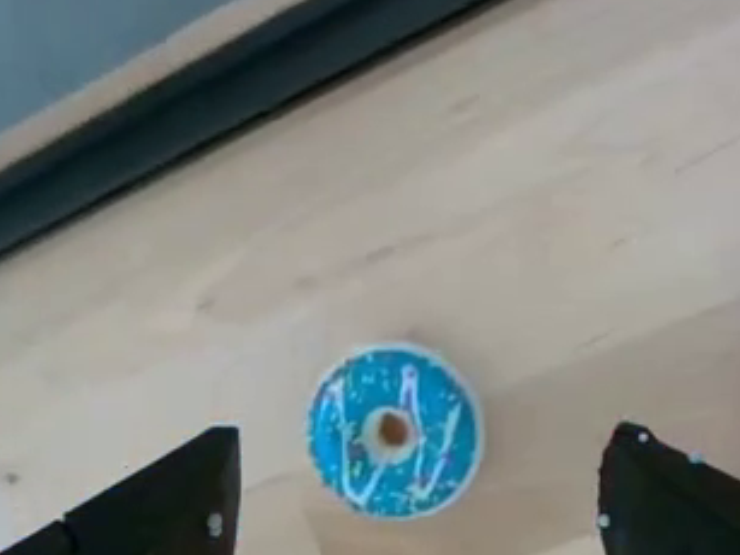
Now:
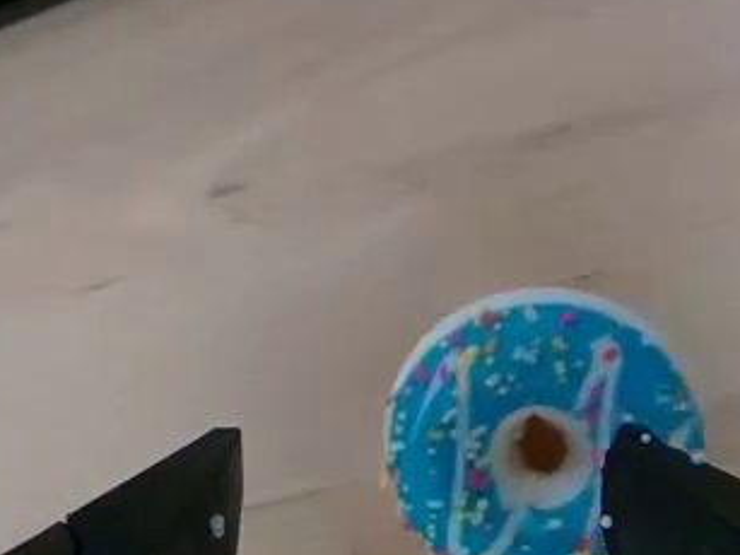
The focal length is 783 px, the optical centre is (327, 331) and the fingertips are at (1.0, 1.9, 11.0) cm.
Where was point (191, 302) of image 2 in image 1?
[192, 372]
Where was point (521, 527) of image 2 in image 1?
[382, 474]
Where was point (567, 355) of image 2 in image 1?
[389, 377]
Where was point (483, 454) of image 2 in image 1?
[357, 437]
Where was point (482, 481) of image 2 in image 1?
[357, 451]
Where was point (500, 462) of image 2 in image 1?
[370, 440]
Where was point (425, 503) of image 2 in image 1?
[329, 468]
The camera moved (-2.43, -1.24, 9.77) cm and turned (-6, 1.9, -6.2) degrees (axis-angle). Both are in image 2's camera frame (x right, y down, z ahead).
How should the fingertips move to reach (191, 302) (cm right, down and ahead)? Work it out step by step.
In image 1: (192, 372)
Lens distortion: small
Without the rotation = (192, 372) rotated by (6, -1.9, 6.2) degrees = (166, 274)
Parallax in y = 274 - 302 = -28 px
Pixels from centre = 274 - 331 = -57 px
Depth = (focal length * move down - pixels from centre * move ahead) / parallax = (783 * (-1.24) - (-57) * 9.77) / (-28) = (-970.92 - (-556.89)) / (-28) = -414.03 / (-28) = 14.8 cm
Right of the camera = (x - centre x) * depth / focal length = (191 - 327) * 14.8 / 783 = -2.6 cm
Down from the camera = (y - centre y) * depth / focal length = (302 - 331) * 14.8 / 783 = -0.5 cm
From the fingertips = (right, down, depth) - fingertips = (-2.6, -0.5, 14.8) - (1.0, 1.9, 11.0) = (-3.6, -2.4, 3.8) cm
Between the fingers? no
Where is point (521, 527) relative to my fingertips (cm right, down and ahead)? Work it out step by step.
In image 1: (382, 474)
Lens distortion: small
Without the rotation = (382, 474) rotated by (6, -1.9, 6.2) degrees = (344, 394)
Parallax in x = 344 - 521 = -177 px
Pixels from centre = 344 - 327 = 17 px
Depth = (focal length * move right - pixels from centre * move ahead) / parallax = (783 * (-2.43) - 17 * 9.77) / (-177) = (-1902.69 - 166.09) / (-177) = -2068.78 / (-177) = 11.7 cm
Right of the camera = (x - centre x) * depth / focal length = (521 - 327) * 11.7 / 783 = 2.9 cm
Down from the camera = (y - centre y) * depth / focal length = (527 - 331) * 11.7 / 783 = 2.9 cm
From the fingertips = (right, down, depth) - fingertips = (2.9, 2.9, 11.7) - (1.0, 1.9, 11.0) = (1.9, 1.0, 0.7) cm
Between the fingers? maybe
